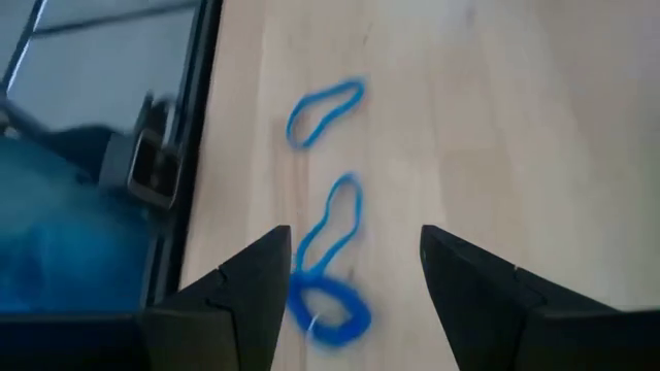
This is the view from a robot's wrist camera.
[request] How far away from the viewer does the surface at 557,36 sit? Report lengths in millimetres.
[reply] Close to 257 millimetres.
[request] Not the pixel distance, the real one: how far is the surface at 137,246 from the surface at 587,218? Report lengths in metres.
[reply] 0.31 metres
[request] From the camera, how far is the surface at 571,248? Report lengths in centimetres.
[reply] It's roughly 20 centimetres from the lens.
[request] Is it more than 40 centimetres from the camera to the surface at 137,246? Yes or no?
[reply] No
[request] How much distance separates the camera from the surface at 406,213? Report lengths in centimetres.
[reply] Maybe 23 centimetres.
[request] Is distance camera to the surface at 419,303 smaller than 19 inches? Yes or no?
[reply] Yes
